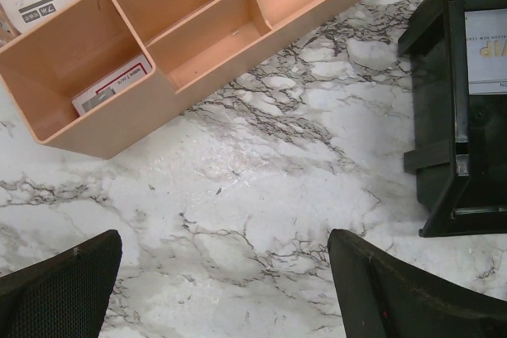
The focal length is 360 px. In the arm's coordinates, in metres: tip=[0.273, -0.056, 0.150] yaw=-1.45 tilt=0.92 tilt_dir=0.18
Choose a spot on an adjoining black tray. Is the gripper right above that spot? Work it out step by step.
Adjoining black tray: pixel (498, 161)
Spot straight below the gripper: (243, 223)
Error right in the image ≈ 0.198 m
Error up in the image ≈ 0.048 m
Image right, in the arm's axes = (cos(yaw), sin(yaw)) = (cos(-1.45), sin(-1.45)) = (0.121, -0.993)
Image up, in the arm's axes = (-sin(yaw), cos(yaw)) = (0.993, 0.121)
Move = error right × image right + error up × image up = 0.198 × (0.121, -0.993) + 0.048 × (0.993, 0.121) = (0.072, -0.191) m
New position = tip + move = (0.273, -0.056) + (0.072, -0.191) = (0.345, -0.247) m
Length of the move = √(0.072² + (-0.191)²) = 0.204 m
Lined up (within 0.02 m)? 0.204 ≥ 0.02, so no
